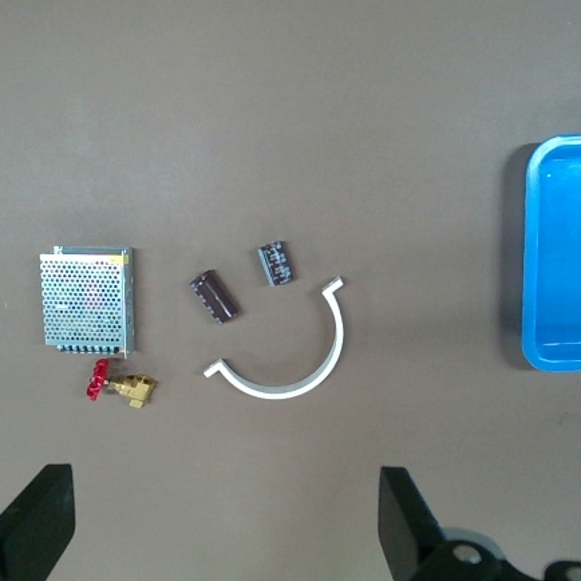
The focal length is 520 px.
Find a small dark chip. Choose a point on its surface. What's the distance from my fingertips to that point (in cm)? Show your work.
Where the fingertips would meet: pixel (226, 494), depth ≈ 16.4 cm
Small dark chip: pixel (208, 287), depth ≈ 61.1 cm
Ahead = object depth - fingertip depth = 61.1 - 16.4 = 44.7 cm
Right of the fingertips ≈ -4.9 cm
Down from the fingertips ≈ -7.6 cm
Total distance = sqrt(ahead^2 + right^2 + down^2) = sqrt(44.7^2 + (-4.9)^2 + (-7.6)^2) = 45.6 cm
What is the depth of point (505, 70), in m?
0.571
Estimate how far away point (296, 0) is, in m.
0.569
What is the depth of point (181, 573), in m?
0.704
